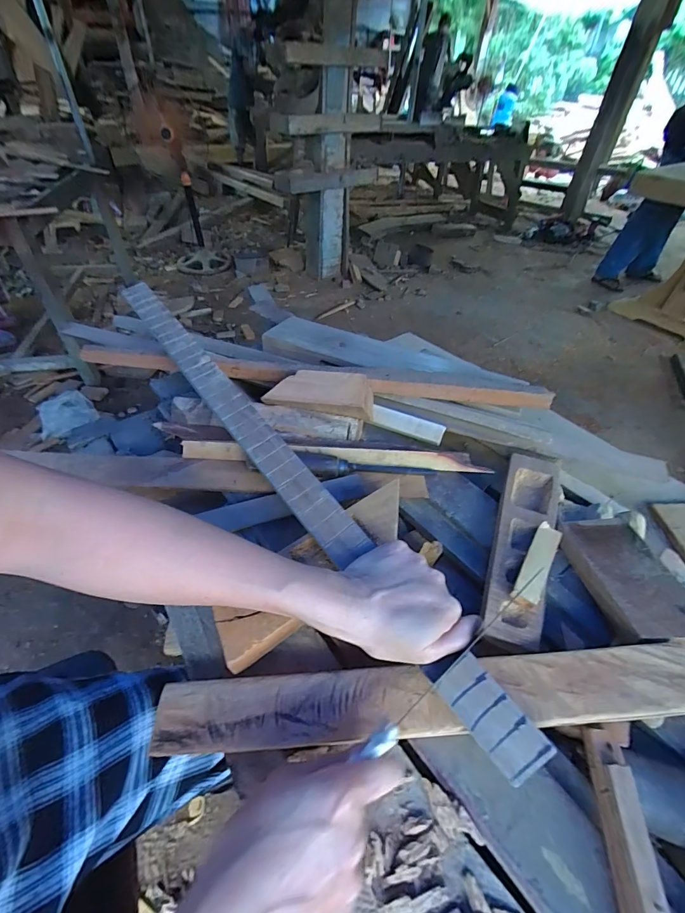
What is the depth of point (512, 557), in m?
0.418
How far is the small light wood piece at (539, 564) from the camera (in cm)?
38.8
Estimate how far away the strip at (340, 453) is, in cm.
51.0
